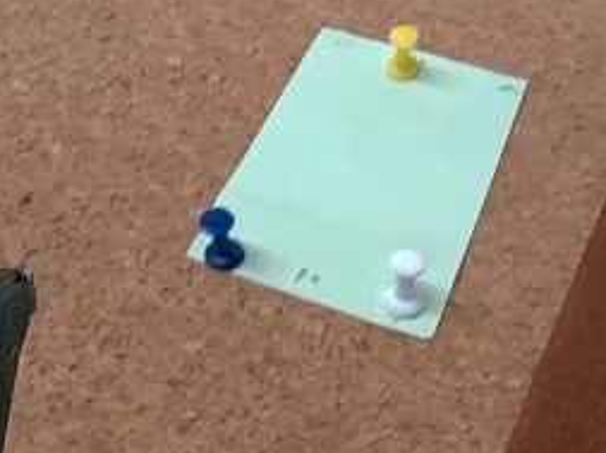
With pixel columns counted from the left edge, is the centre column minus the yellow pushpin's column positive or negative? Negative.
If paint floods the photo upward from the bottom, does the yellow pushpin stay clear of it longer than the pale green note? Yes.
